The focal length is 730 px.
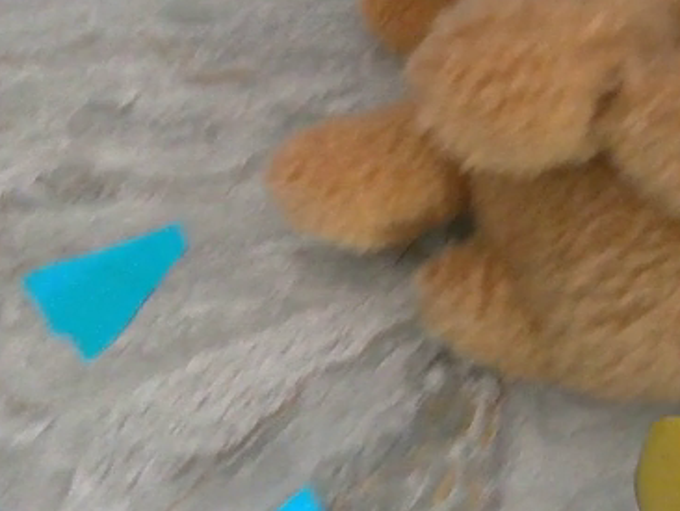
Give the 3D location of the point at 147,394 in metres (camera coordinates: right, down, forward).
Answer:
(-0.069, 0.049, 0.260)

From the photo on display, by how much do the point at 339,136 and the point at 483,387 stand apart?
99mm

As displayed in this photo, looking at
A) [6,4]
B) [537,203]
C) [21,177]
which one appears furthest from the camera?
[6,4]

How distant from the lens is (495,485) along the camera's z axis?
0.24 meters

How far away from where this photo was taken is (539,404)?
0.26 m

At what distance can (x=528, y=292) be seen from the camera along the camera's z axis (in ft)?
0.74

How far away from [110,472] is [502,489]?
0.421 ft

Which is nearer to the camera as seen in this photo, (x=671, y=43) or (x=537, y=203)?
(x=671, y=43)

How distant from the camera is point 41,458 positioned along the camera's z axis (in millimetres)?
249

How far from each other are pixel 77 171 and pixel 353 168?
138mm

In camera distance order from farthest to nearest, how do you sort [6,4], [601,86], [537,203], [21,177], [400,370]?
[6,4], [21,177], [400,370], [537,203], [601,86]

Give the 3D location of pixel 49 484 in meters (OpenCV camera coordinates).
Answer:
(-0.099, 0.077, 0.245)

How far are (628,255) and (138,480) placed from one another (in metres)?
0.17

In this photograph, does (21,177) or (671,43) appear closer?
(671,43)

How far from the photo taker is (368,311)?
0.27 m

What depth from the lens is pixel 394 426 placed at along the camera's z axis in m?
0.25

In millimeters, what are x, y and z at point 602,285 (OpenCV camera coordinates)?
(70, 7, 203)

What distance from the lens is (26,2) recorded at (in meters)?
0.37

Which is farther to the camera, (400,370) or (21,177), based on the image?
(21,177)

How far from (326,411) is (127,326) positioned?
82 millimetres

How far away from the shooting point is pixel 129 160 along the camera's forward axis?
0.31m

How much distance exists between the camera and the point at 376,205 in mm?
246

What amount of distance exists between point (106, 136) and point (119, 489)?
0.16m
